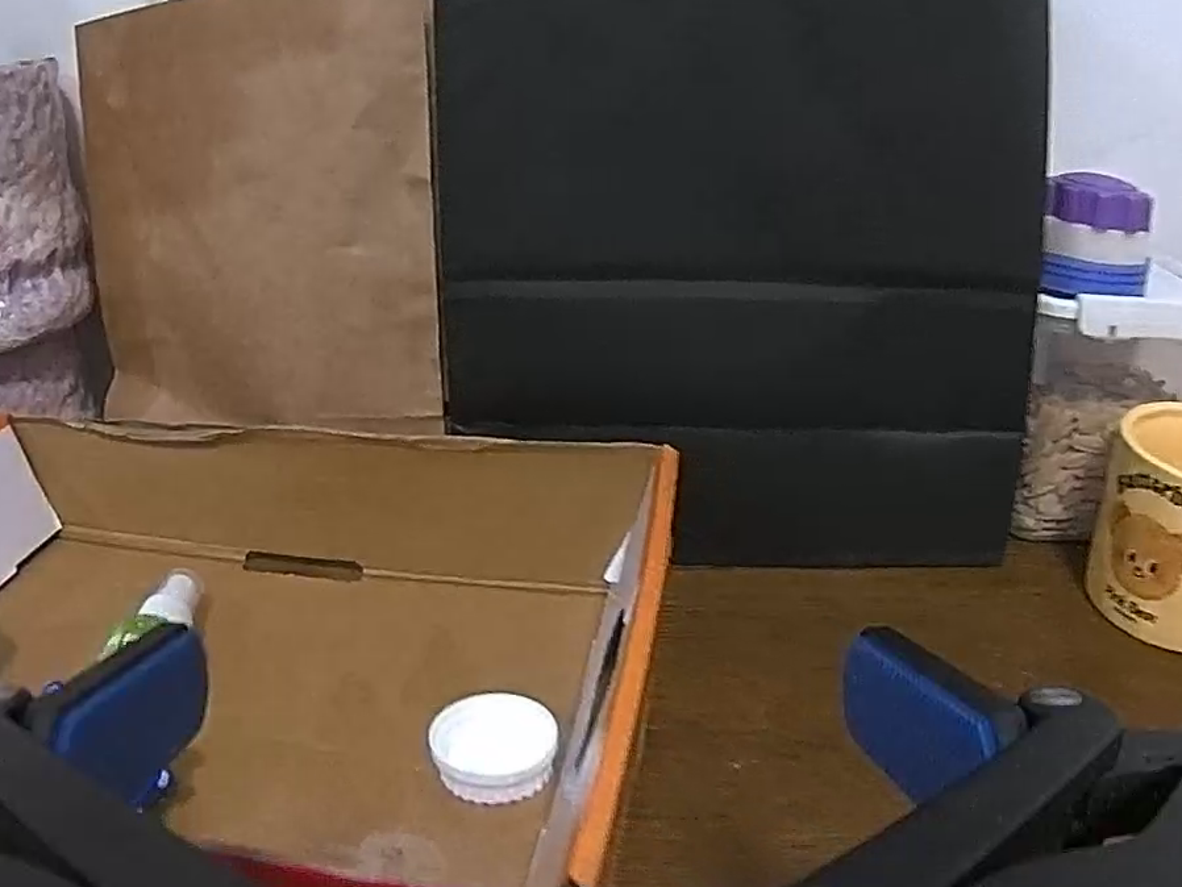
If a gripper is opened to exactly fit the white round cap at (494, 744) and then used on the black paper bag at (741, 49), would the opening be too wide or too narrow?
too narrow
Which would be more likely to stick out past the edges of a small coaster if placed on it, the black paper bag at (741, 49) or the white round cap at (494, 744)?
the black paper bag
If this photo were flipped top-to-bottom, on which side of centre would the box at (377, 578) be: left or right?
left
